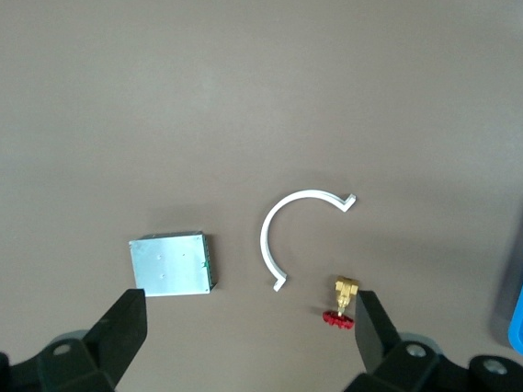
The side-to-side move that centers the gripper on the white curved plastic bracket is 114 millimetres to the right.
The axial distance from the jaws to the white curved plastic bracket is 389 millimetres.
